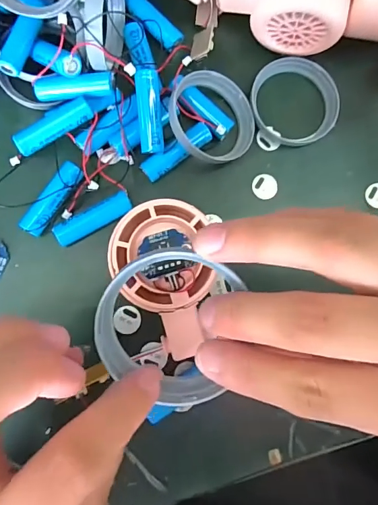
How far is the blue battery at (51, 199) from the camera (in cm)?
24.5
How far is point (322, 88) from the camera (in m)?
0.260
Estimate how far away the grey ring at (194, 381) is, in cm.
15.1
